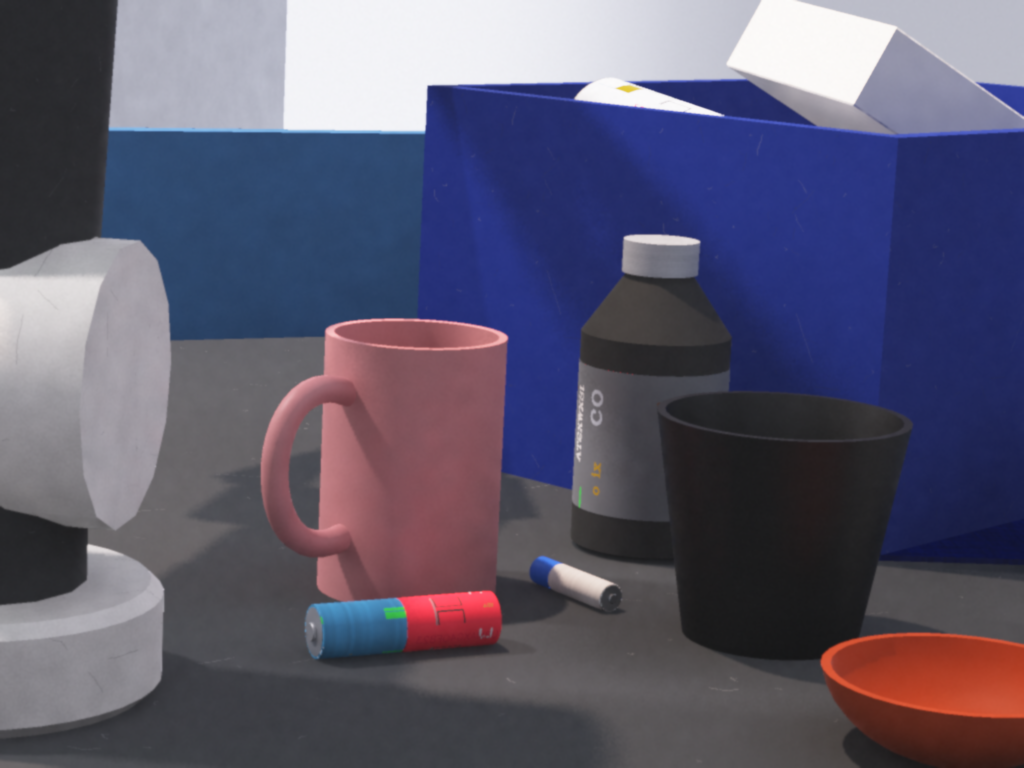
Camera-to-bowl at pixel column 936, row 685 range? Tell me briefly.

Looks like 31.6 in.

Check: the cup at pixel column 777, row 516 nearer than 70 in to camera? Reply YES or NO.

YES

depth of the point at column 649, row 479
Tell me briefly.

38.3 in or so.

From the cup at pixel column 777, row 516, how far is the mug at pixel column 398, row 459? Tell me briefly.

It's about 5.5 in.

i need the depth for the point at column 38, row 210
Tell me briefly.

About 29.4 in from the camera.

What's the camera depth reading for the mug at pixel column 398, row 459? Tell me briefly.

It's roughly 35.0 in from the lens.

Tell me how far it is between the point at column 38, row 210 and the battery at pixel column 576, row 584. Tell me briefly.

Around 10.6 in, point to point.

Measure the straight-line distance from the point at column 649, row 479 to the bowl at pixel column 936, row 685. Tell me briefly.

Close to 7.8 in.

